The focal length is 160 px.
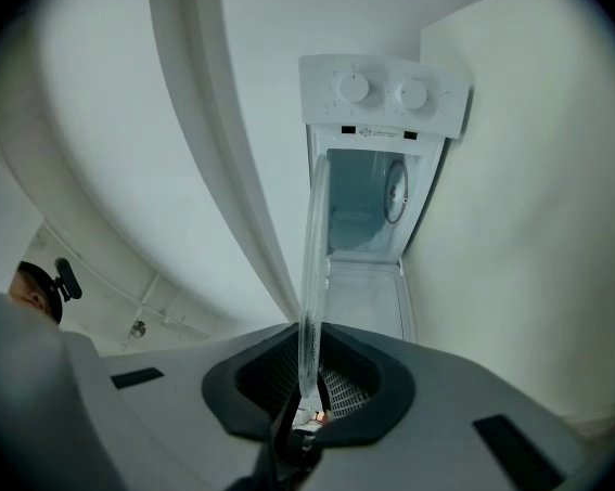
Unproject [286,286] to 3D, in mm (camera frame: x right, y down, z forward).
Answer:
(-207, 411, 1601)

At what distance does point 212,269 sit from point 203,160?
3.023ft

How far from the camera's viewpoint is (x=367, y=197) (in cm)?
58.9

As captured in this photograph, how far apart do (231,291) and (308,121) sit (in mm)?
1643

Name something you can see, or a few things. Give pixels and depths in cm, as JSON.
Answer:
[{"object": "microwave", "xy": [378, 173], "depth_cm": 50.9}]

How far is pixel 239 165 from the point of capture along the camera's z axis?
2.221 feet

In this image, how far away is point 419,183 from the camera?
10.56 inches

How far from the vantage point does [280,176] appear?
2.267ft

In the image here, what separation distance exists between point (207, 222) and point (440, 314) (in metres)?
0.963

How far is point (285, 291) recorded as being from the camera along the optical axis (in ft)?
5.516

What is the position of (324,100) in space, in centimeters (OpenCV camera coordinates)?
(2.2, -19.9, 17.9)

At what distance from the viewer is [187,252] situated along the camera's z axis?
1.082m

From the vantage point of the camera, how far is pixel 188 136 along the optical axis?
44.7cm

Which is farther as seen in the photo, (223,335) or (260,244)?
(223,335)

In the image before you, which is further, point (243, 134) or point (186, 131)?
point (243, 134)

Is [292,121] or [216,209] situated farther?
[216,209]

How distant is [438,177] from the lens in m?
0.259

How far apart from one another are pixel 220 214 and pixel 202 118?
0.414m
